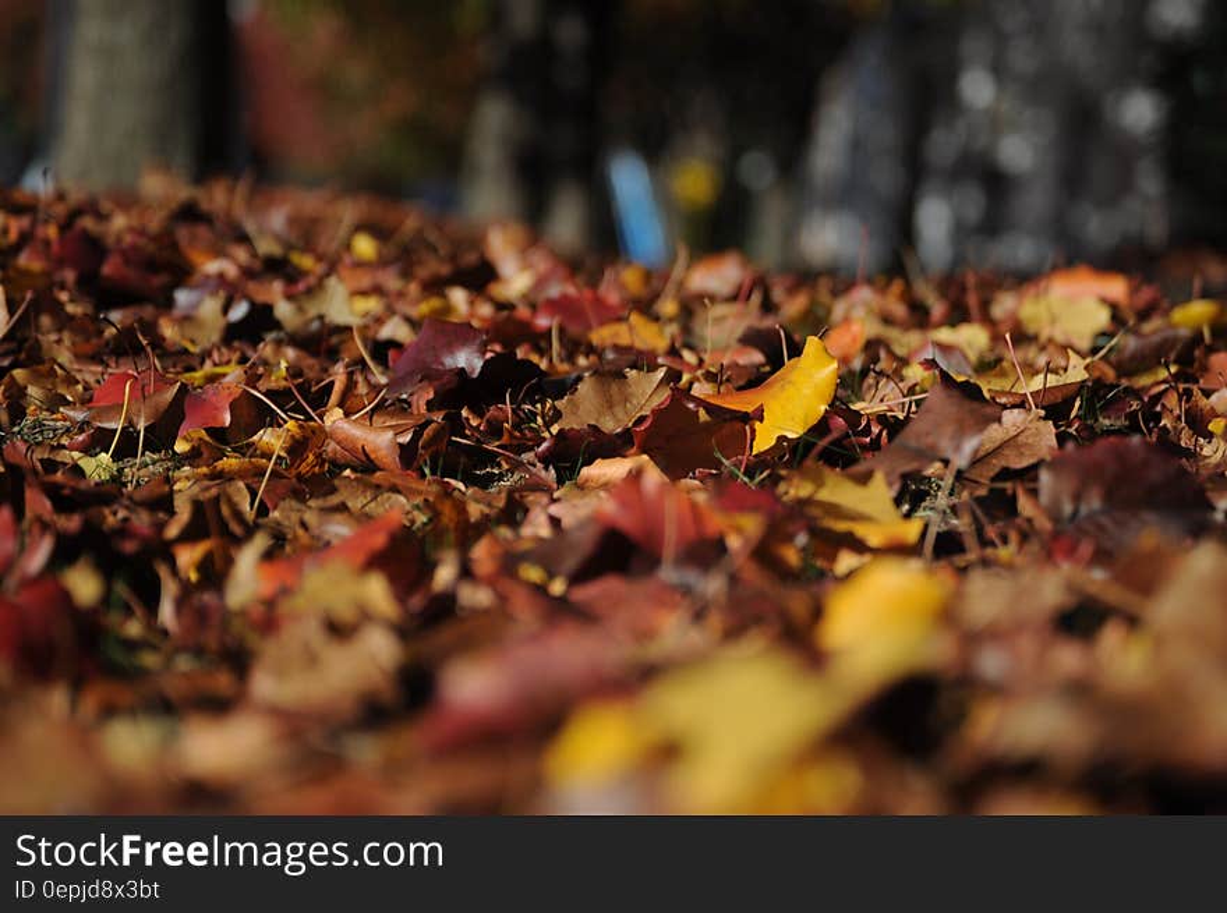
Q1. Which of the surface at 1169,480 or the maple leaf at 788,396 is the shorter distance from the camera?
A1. surface at 1169,480

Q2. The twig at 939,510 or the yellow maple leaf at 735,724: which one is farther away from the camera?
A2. twig

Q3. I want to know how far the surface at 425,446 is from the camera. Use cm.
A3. 127.5

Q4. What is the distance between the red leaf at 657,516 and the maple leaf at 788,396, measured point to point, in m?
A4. 0.247

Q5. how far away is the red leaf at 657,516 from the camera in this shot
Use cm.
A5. 103.9

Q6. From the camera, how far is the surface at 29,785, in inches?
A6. 32.9

